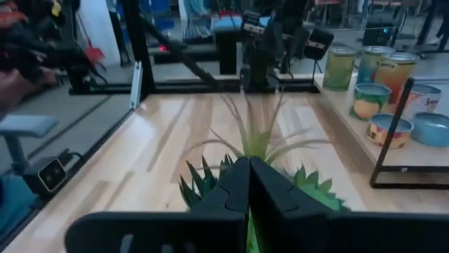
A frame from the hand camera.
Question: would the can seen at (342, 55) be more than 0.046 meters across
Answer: Yes.

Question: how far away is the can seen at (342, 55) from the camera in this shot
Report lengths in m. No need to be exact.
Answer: 0.56 meters.

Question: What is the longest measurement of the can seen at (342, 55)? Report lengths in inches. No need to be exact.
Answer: 4 inches.

